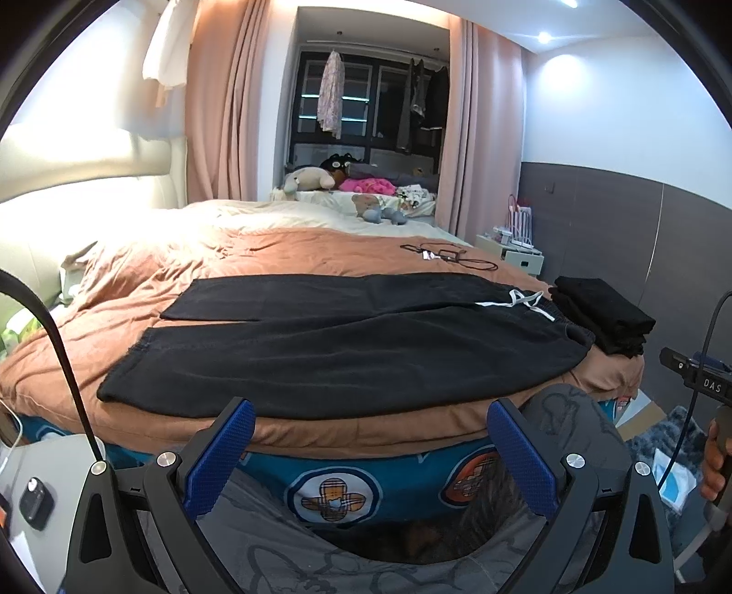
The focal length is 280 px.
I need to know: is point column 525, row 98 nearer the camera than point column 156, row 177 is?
No.

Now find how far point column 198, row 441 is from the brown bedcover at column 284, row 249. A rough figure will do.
96 centimetres.

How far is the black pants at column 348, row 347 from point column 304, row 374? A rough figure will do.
9 centimetres.

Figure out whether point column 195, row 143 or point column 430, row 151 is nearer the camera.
Point column 195, row 143.

